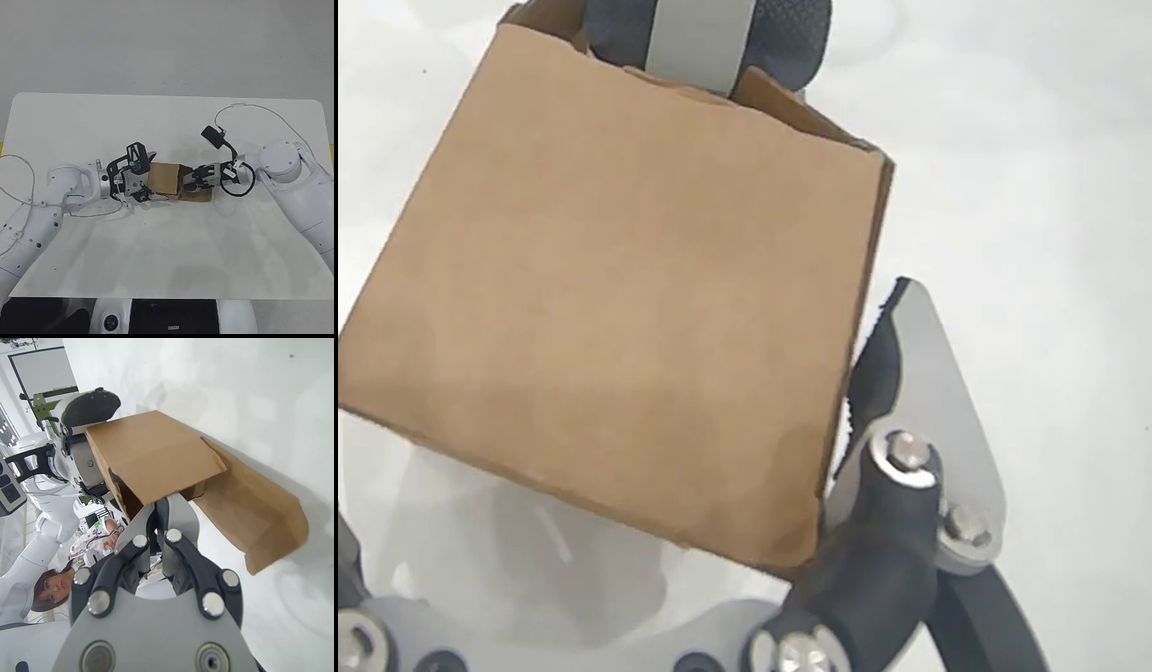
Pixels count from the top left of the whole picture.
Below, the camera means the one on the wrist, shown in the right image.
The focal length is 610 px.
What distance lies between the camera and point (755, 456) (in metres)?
0.101

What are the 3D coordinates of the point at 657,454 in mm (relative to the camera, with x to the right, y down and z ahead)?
(-13, 18, 96)

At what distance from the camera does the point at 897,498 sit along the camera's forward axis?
0.089 meters

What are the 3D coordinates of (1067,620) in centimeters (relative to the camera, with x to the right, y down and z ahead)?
(8.7, 7.7, 20.1)

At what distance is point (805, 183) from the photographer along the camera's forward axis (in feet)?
0.381

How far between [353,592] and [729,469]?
5.5 centimetres

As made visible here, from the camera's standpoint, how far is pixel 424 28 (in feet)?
0.640

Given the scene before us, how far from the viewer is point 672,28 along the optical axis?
0.415ft

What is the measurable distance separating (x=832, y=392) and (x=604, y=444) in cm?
3.8

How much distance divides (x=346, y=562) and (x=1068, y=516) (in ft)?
0.663

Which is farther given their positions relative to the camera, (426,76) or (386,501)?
(426,76)

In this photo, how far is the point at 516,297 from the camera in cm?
9.6

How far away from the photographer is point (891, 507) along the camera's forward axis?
0.088 metres

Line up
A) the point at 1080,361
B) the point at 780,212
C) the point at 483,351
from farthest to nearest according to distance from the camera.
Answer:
1. the point at 1080,361
2. the point at 780,212
3. the point at 483,351

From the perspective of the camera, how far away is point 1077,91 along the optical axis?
0.284m

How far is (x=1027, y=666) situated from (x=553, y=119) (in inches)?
4.18

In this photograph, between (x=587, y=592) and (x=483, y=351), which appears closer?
(x=483, y=351)

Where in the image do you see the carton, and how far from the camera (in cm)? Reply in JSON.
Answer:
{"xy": [614, 294], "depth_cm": 10.0}
